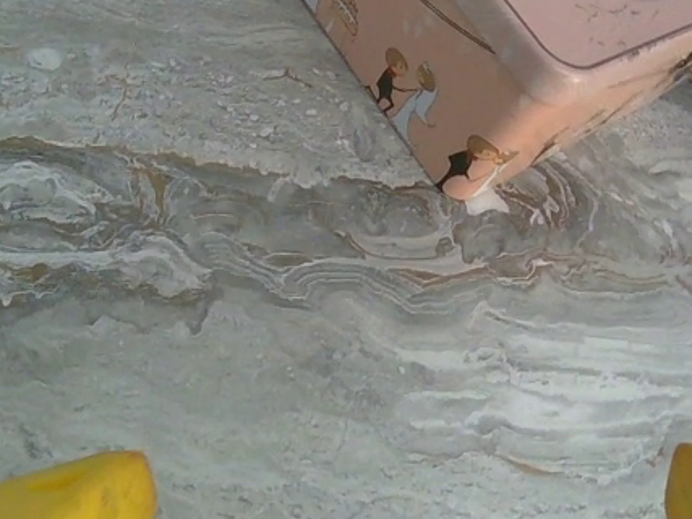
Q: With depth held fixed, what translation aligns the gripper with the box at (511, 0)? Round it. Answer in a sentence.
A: To aim the arm at the box at (511, 0), jog it 4 cm right and 5 cm up.
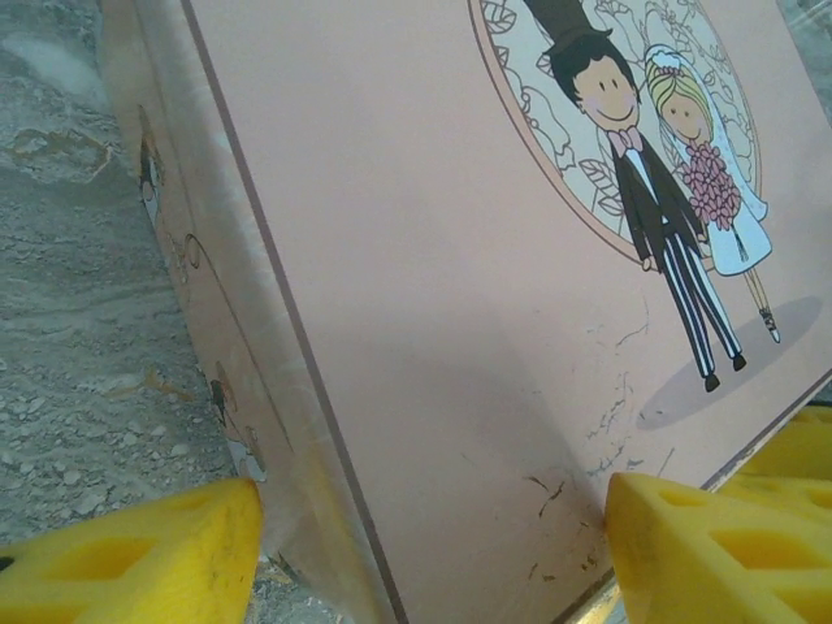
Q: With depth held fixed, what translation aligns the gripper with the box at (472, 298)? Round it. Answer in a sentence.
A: To aim the arm at the box at (472, 298), jog it 1 cm right and 3 cm up.
